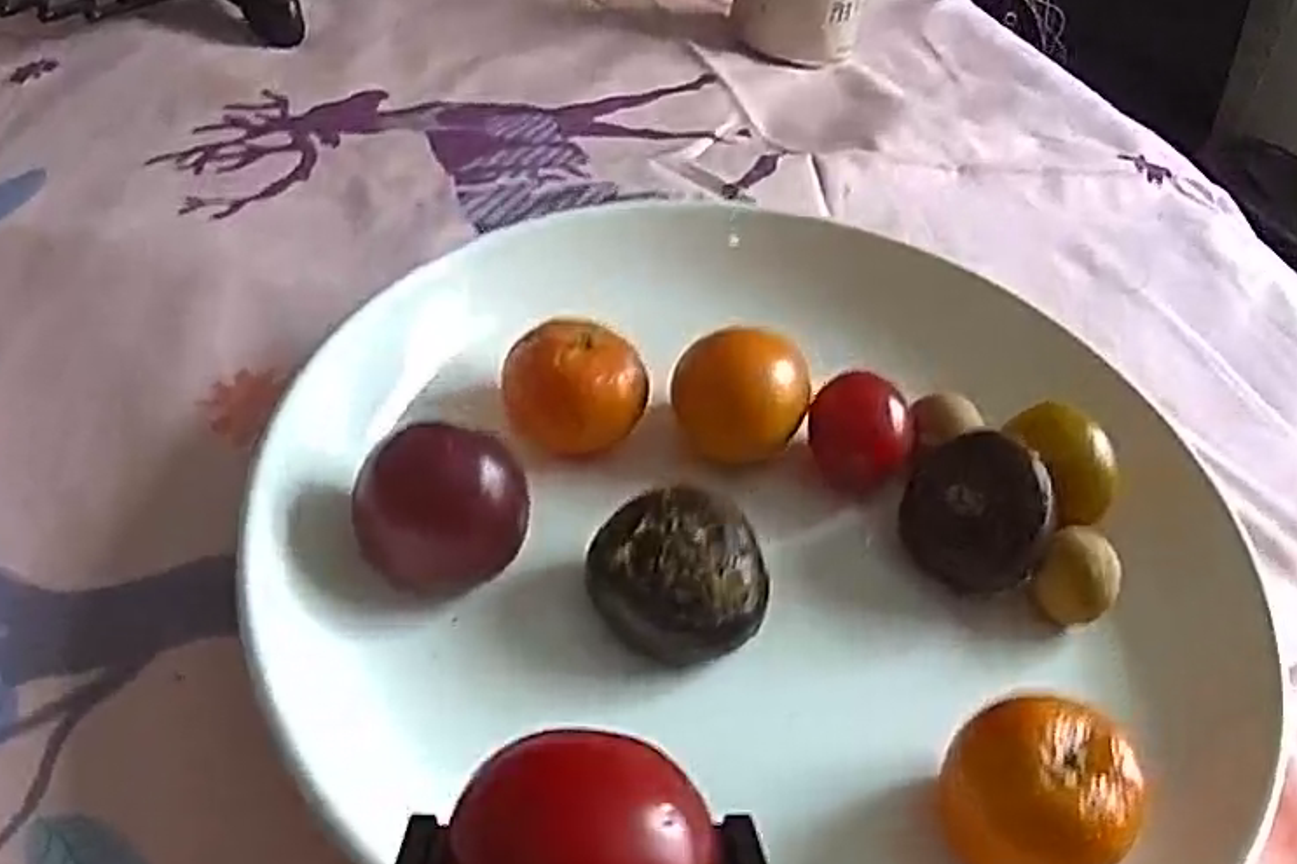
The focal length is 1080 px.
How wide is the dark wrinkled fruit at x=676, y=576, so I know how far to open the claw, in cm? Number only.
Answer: 3.9
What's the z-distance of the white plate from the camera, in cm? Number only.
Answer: 24.1
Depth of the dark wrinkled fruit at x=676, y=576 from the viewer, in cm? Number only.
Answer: 23.5
